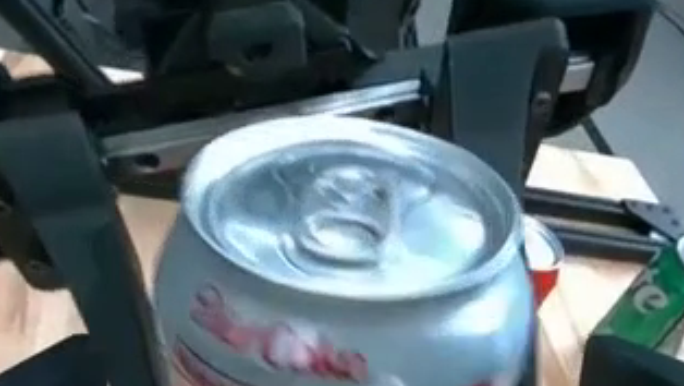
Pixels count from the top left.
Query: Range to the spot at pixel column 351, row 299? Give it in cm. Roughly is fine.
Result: ~10 cm
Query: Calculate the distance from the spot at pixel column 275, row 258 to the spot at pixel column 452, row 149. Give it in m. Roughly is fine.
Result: ~0.04 m
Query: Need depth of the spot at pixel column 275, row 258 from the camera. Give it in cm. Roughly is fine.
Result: ~10 cm
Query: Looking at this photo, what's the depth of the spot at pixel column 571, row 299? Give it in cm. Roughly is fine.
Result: ~64 cm
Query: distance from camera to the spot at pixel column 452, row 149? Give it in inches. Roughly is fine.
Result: ~5 in
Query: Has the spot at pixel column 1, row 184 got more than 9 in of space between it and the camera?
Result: nope
